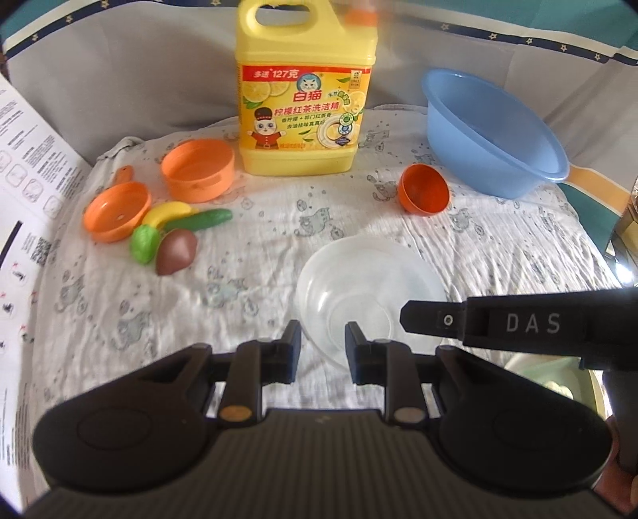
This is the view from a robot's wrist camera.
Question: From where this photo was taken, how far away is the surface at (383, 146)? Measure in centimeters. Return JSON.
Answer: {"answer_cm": 42.0}

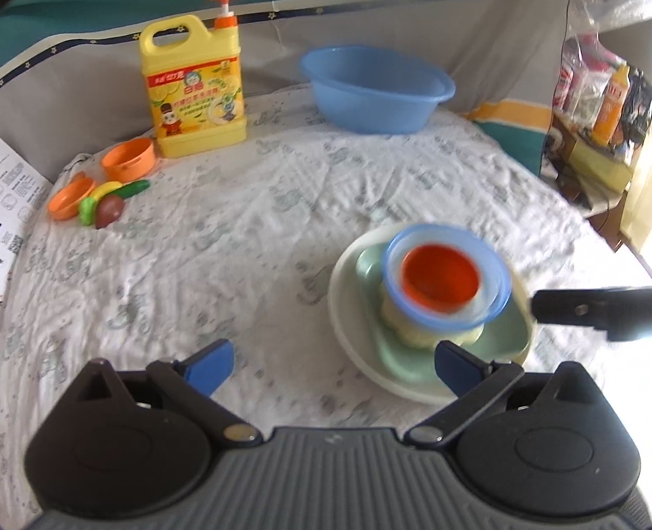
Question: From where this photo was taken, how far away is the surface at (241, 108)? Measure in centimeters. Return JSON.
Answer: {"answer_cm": 43.9}

